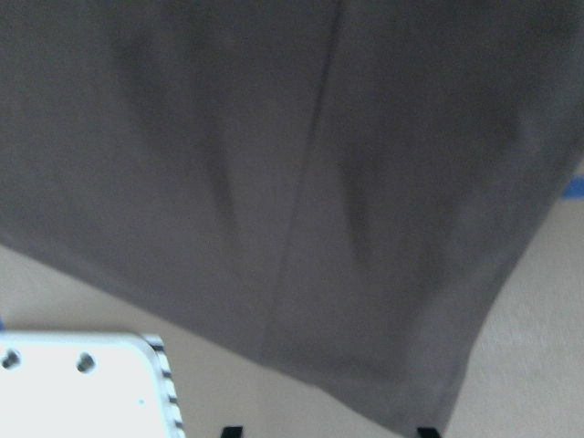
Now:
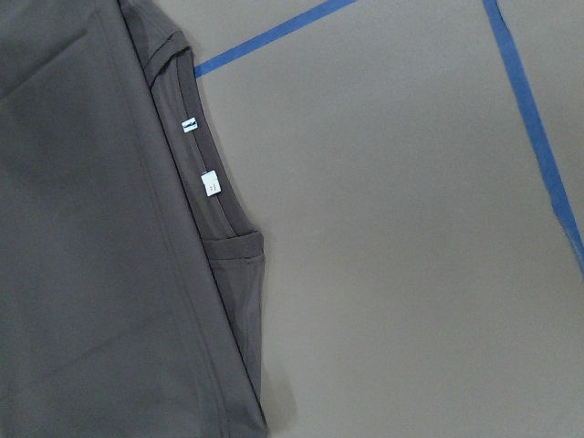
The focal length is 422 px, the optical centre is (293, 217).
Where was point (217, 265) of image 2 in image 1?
out of view
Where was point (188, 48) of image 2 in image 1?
out of view
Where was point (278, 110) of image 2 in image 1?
out of view
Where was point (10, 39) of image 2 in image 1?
out of view
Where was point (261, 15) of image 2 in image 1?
out of view
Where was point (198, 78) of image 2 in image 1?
out of view
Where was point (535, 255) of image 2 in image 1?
out of view
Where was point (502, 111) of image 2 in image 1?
out of view
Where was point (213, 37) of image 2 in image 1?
out of view
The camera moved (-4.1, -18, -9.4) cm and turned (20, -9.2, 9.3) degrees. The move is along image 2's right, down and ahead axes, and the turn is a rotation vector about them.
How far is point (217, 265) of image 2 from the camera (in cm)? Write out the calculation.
Match in image 1: out of view, so can't triangulate
Depth by eye ≈ 34.7 cm
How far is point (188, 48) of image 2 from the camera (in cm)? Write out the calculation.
Match in image 1: out of view, so can't triangulate
Depth by eye ≈ 35.1 cm
